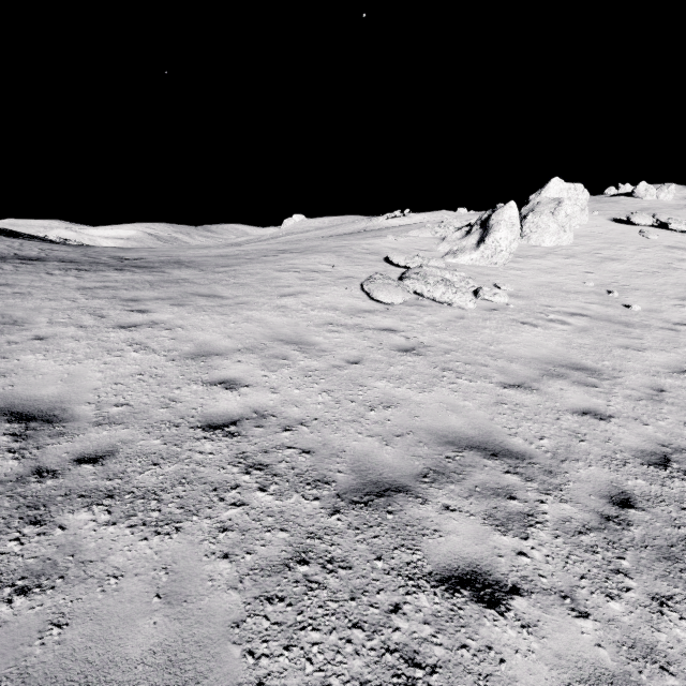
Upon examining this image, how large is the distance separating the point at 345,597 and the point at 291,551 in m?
0.58

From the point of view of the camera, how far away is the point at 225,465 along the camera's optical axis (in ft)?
12.4

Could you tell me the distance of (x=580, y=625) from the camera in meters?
2.58

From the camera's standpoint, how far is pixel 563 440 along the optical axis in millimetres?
4836

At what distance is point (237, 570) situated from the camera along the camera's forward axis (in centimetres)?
270

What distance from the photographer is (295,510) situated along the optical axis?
329 cm

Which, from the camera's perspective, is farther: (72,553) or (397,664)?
(72,553)

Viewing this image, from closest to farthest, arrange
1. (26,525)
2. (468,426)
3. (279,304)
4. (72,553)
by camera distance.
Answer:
(72,553)
(26,525)
(468,426)
(279,304)

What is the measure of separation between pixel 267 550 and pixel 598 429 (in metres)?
5.06

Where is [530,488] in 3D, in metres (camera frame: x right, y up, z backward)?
(2.12, -1.64, -3.88)

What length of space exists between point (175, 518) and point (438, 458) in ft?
9.58

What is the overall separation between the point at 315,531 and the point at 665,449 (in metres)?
5.12

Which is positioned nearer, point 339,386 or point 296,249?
point 339,386

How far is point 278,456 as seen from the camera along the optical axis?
401 centimetres

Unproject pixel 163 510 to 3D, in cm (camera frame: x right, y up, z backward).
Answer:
(-166, -155, -317)

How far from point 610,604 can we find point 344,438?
9.31 ft

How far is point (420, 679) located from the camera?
217 centimetres

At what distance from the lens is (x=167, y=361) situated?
593cm

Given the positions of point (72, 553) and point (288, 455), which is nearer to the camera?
point (72, 553)

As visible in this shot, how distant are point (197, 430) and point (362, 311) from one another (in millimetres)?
5642

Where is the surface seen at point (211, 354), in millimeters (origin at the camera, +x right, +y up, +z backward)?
(-2415, -207, -6309)

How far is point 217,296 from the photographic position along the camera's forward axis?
9.73 m

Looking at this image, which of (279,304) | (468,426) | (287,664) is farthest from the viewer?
(279,304)
